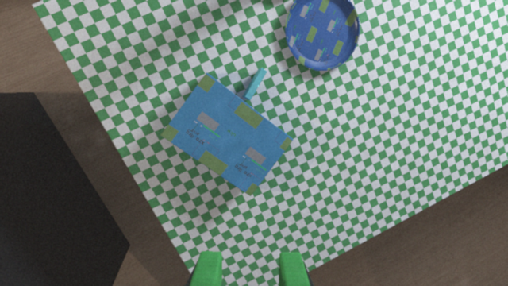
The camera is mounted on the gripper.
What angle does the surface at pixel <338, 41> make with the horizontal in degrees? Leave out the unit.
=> 0
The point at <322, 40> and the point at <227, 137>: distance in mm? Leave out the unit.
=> 237
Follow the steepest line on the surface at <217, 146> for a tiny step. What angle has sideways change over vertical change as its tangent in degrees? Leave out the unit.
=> 90
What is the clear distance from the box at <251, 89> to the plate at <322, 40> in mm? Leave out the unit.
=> 55
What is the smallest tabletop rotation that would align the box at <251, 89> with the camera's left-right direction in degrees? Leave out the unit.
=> 59
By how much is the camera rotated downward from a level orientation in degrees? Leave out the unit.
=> 75
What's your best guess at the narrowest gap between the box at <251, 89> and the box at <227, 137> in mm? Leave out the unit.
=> 8
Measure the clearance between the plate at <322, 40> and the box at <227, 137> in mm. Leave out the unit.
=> 111
